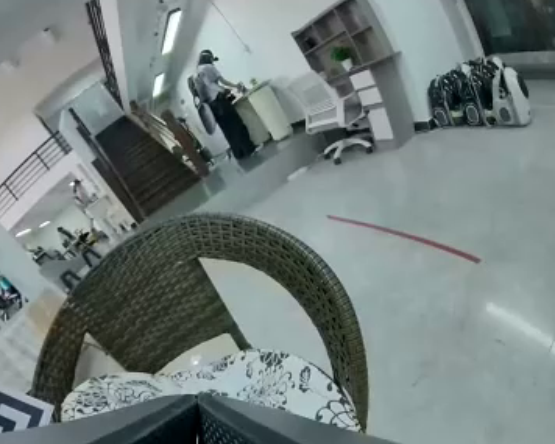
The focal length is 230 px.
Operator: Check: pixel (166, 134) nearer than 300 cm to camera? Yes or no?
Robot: No.
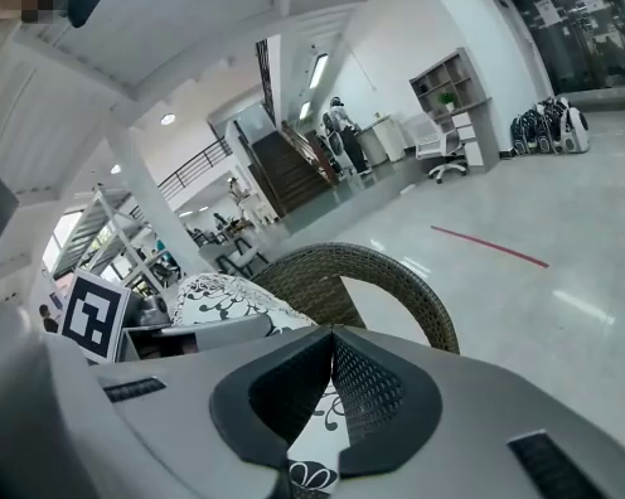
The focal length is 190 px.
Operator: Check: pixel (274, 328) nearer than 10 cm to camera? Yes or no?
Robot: No.
